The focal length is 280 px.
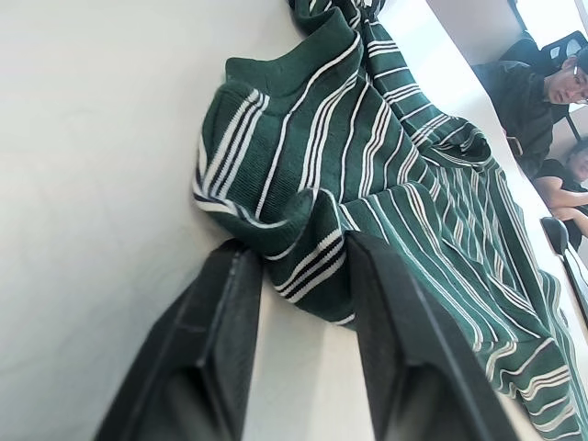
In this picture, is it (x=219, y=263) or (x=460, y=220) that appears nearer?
(x=219, y=263)

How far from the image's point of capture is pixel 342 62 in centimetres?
16.2

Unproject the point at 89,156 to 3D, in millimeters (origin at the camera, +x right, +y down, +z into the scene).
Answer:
(-58, -22, 78)

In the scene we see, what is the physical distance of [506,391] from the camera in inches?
7.02

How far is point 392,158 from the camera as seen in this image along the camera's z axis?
0.182 meters

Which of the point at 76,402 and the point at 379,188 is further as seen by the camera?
the point at 379,188

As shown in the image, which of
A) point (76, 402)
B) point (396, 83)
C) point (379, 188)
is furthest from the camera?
point (396, 83)

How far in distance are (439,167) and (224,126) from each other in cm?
20.1

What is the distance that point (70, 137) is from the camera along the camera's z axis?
0.251ft

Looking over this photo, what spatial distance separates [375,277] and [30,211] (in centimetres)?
8.5

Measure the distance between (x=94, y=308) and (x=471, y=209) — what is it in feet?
0.922

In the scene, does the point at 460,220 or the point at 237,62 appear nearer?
the point at 237,62

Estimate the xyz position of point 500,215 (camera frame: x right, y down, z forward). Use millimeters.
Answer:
(214, -20, 295)

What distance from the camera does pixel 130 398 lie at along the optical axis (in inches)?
1.87

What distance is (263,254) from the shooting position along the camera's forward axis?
0.089 meters

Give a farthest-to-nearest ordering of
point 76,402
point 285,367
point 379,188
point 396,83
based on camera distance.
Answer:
point 396,83
point 379,188
point 285,367
point 76,402

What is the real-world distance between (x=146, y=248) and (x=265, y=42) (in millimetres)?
129

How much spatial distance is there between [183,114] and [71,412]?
8.8cm

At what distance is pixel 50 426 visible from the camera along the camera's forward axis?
0.189 ft

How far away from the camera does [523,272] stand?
26.8 centimetres

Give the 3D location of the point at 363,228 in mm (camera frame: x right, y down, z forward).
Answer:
(30, -3, 128)

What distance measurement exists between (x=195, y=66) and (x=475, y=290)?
0.199 meters

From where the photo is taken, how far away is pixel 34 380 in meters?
0.058
